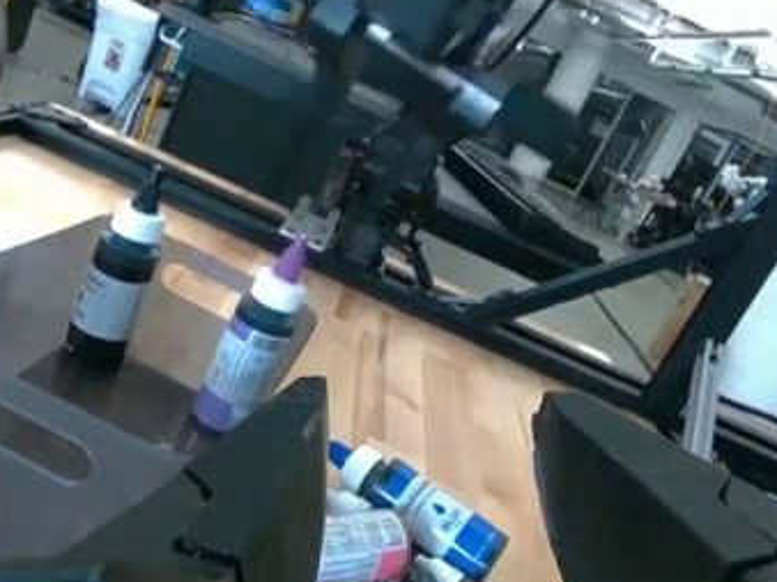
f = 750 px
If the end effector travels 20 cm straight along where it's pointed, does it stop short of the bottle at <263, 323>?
yes
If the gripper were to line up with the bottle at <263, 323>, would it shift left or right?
left
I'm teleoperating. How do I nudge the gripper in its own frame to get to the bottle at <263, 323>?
7.0 cm left / 10.7 cm down / 28.4 cm forward
